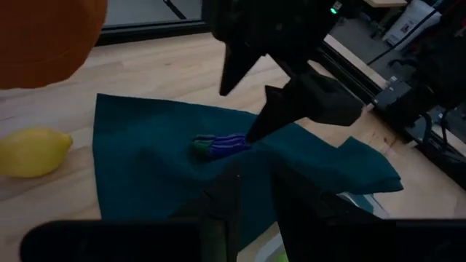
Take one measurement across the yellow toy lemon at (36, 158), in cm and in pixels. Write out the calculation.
Physical size: about 4.3 cm
Edge pixels: (36, 127), (36, 176)
Apparent size = 176 - 127 = 49 px
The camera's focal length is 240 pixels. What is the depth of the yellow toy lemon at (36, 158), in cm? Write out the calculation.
Distance = focal length * physical size / apparent size = 240 * 4.3 / 49 = 21.1 cm
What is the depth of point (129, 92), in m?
0.31
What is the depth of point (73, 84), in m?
0.29
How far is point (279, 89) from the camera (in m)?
0.19
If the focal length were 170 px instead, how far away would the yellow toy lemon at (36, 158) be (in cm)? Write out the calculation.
Distance = focal length * physical size / apparent size = 170 * 4.3 / 49 = 14.9 cm
